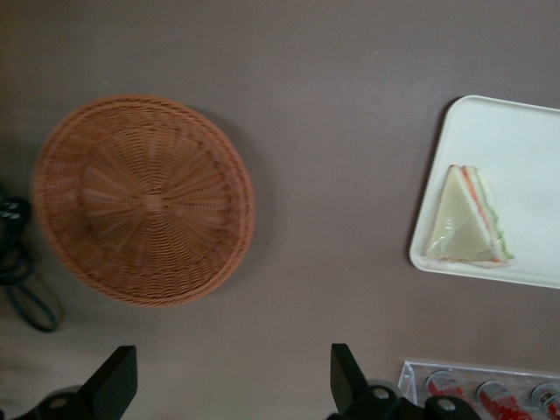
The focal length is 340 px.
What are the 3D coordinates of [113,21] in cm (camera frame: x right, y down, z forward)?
(-22.0, -25.1, 43.8)

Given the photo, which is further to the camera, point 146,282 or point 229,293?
point 229,293

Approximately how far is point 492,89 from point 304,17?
27.6 cm

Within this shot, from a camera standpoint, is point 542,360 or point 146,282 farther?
point 542,360

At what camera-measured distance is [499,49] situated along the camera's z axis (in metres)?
0.454

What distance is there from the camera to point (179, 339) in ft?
1.860

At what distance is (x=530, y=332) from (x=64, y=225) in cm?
75.7

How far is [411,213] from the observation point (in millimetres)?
513

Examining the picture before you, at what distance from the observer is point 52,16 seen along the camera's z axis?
1.431ft

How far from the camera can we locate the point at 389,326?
1.856ft

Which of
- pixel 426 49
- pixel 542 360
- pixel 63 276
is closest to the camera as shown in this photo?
pixel 426 49

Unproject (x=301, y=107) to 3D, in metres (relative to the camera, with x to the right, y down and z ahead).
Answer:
(0.026, -0.148, 0.470)

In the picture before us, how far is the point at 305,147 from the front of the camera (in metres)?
0.485

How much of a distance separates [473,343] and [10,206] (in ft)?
2.482

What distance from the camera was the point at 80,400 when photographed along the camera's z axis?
10.5 centimetres

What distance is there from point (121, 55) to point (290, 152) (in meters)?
0.261

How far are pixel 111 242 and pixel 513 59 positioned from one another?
2.049ft

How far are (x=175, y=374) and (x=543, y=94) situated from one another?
2.346 ft

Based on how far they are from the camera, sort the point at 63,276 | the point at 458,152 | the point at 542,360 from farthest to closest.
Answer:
the point at 542,360 → the point at 63,276 → the point at 458,152

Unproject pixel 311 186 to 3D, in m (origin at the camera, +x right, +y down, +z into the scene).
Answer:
(0.043, -0.040, 0.500)

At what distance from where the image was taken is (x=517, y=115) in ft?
1.560

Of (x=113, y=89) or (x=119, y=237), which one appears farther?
(x=119, y=237)

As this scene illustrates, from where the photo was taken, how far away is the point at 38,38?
0.443 m
